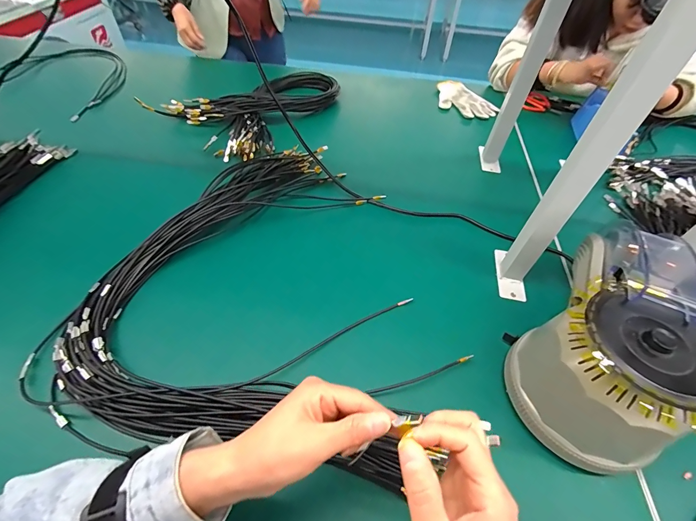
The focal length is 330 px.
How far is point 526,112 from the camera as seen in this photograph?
3.040 feet

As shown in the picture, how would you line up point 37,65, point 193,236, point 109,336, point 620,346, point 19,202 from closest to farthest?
point 620,346 → point 109,336 → point 193,236 → point 19,202 → point 37,65

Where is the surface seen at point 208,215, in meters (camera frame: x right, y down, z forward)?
(-0.233, -0.075, 0.546)

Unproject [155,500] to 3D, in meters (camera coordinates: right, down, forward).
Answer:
(-0.132, 0.165, 0.225)

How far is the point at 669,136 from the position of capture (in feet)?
2.855

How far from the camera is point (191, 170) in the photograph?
2.739 ft

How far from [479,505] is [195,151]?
858 mm

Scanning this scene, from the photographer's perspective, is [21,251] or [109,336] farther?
[21,251]

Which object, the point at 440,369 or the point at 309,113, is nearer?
the point at 440,369

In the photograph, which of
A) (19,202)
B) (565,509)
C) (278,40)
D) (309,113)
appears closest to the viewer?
(565,509)

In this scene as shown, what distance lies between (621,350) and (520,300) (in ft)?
0.650

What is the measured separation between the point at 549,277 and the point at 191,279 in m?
0.574

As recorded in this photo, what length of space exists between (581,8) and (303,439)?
1176 mm

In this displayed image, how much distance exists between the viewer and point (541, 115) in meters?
0.926

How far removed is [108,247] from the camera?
2.789 ft

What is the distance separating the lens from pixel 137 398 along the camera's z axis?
358 millimetres

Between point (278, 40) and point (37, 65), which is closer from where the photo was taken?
point (37, 65)

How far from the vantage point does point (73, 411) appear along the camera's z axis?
0.375 metres

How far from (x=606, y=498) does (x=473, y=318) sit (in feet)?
0.747

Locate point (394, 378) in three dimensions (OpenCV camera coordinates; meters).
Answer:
(0.058, 0.149, 0.413)

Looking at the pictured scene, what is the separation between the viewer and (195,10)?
3.943 ft

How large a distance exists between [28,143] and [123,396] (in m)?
0.635

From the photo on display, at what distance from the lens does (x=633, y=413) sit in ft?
0.932
